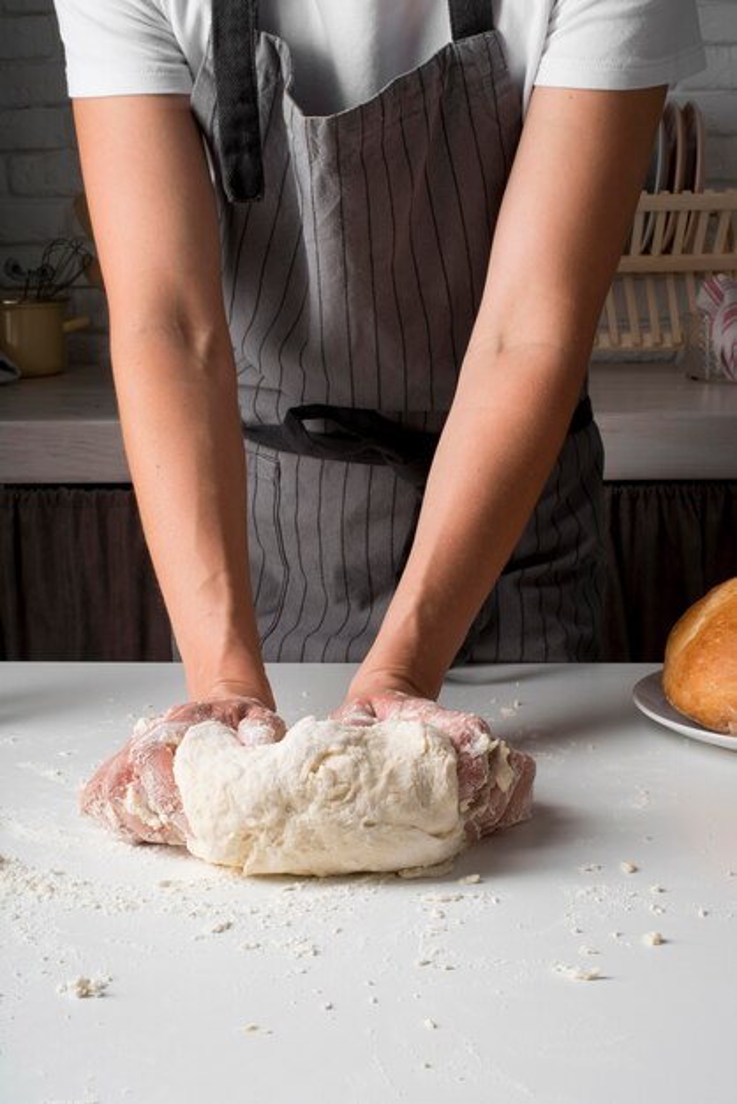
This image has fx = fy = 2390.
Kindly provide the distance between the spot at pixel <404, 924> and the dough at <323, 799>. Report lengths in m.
0.13
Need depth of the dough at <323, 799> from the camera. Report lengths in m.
1.74
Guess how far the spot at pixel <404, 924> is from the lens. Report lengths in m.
1.66
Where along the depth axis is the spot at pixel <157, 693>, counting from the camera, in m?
2.14
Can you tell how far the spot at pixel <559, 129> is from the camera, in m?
2.17
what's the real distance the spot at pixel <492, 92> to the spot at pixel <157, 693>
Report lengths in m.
0.67
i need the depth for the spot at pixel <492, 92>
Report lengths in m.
2.31
